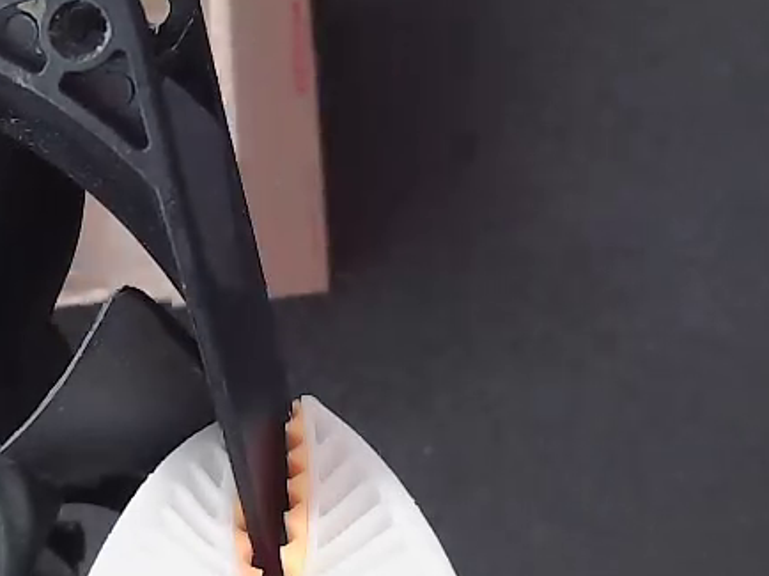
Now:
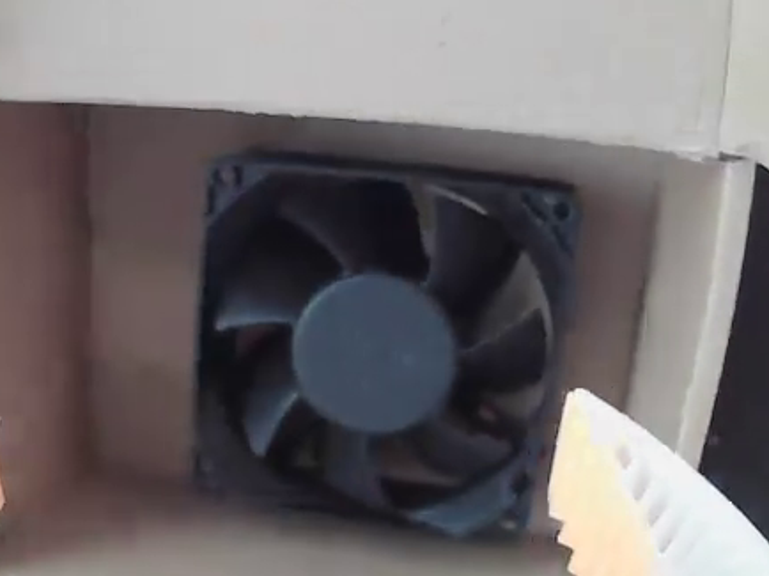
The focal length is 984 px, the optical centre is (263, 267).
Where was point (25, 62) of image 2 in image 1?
out of view
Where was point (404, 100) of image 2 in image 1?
out of view
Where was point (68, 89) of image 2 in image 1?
out of view
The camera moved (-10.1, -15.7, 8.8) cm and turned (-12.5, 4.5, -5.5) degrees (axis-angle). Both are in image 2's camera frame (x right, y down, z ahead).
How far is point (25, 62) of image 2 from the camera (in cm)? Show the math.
In image 1: out of view, so can't triangulate
Estimated depth ≈ 18.4 cm
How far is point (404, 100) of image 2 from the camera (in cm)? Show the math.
In image 1: out of view, so can't triangulate
Estimated depth ≈ 16.8 cm
